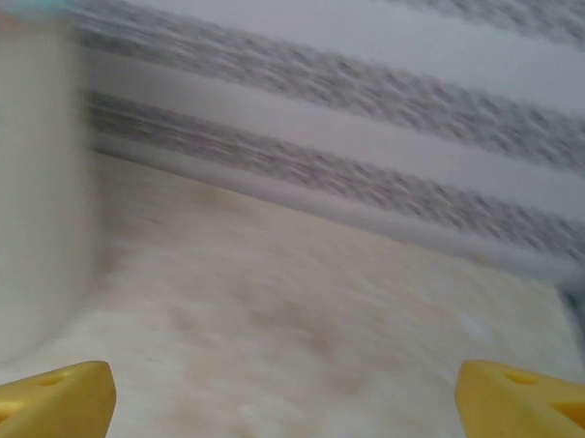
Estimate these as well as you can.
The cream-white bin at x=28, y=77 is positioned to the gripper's left.
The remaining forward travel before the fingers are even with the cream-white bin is 17.2 cm.
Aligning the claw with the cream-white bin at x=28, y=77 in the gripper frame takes 15.0 cm to the left and 6.0 cm up.
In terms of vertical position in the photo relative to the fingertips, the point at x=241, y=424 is further down.
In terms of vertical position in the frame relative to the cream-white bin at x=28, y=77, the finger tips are further down.
